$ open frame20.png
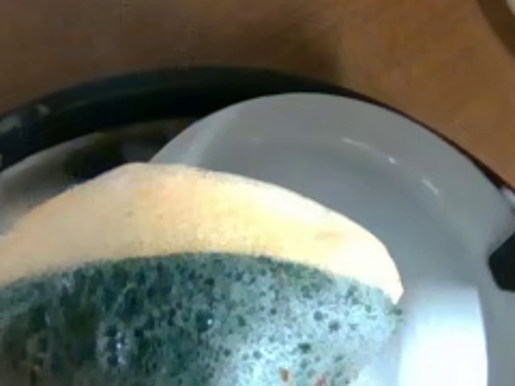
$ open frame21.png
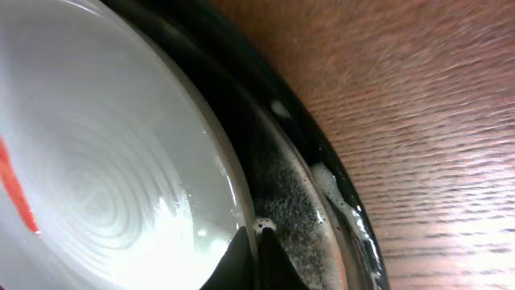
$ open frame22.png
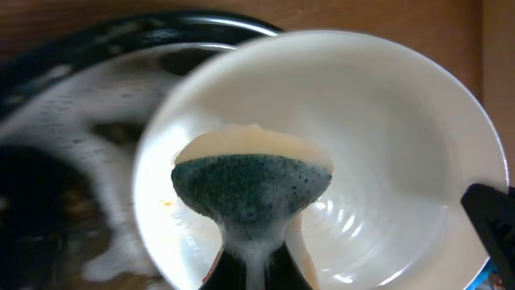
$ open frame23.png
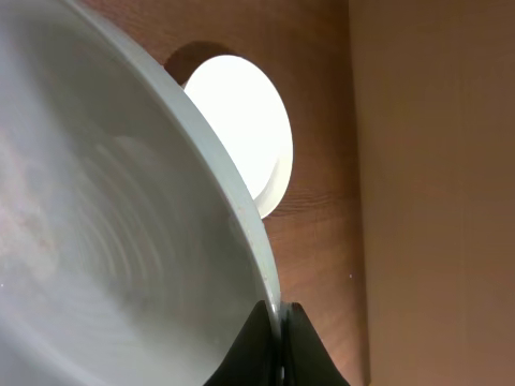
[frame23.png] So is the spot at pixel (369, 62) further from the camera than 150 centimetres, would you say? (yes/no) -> No.
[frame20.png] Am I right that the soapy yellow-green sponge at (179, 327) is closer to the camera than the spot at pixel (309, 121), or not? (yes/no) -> Yes.
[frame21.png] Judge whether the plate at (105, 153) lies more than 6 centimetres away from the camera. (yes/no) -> Yes.
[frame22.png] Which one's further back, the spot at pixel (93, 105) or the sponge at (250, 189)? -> The spot at pixel (93, 105).
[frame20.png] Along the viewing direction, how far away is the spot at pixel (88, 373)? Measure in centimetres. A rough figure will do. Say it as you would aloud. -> Eight centimetres.
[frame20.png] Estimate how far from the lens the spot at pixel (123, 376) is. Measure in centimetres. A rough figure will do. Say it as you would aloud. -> Eight centimetres.
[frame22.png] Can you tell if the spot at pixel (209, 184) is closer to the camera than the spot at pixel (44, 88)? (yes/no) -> Yes.
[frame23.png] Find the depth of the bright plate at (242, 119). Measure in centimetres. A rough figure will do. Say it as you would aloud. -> Forty-two centimetres.
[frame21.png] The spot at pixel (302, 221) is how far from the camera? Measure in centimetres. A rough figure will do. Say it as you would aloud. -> Eleven centimetres.
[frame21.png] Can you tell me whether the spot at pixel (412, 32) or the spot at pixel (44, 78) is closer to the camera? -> The spot at pixel (412, 32).
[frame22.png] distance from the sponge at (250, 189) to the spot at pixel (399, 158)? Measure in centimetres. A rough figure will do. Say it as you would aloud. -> Eleven centimetres.
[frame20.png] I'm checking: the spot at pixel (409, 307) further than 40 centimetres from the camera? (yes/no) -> No.
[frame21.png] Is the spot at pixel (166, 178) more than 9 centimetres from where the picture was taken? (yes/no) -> Yes.
